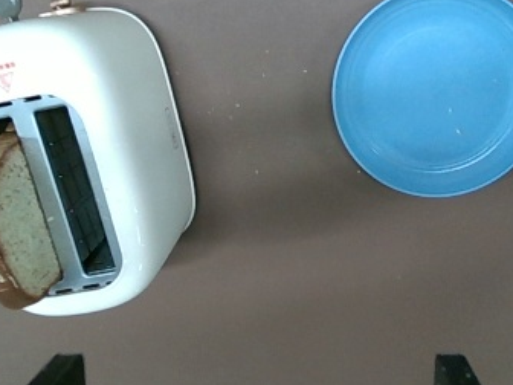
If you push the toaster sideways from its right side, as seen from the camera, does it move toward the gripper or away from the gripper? away from the gripper
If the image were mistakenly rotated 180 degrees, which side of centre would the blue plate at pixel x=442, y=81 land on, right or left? left
